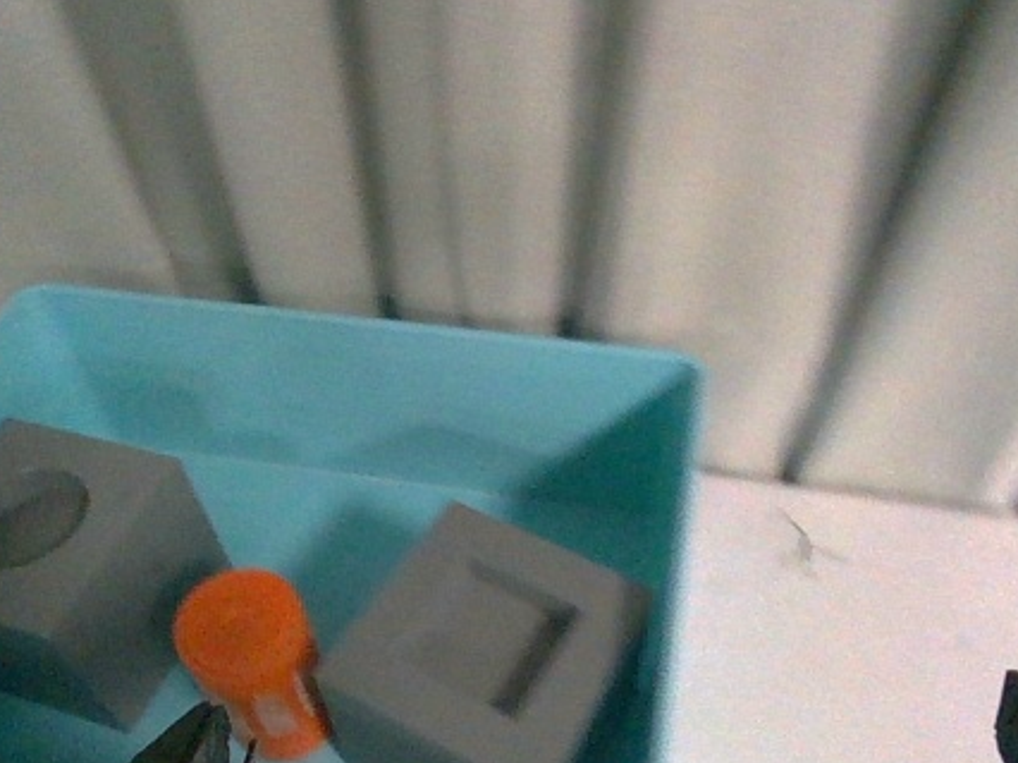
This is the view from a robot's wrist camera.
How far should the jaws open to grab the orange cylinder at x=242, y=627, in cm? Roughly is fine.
4 cm
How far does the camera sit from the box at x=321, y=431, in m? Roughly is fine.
0.47 m
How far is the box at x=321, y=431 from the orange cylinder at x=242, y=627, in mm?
152 mm
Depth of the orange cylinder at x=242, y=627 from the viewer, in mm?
340 mm
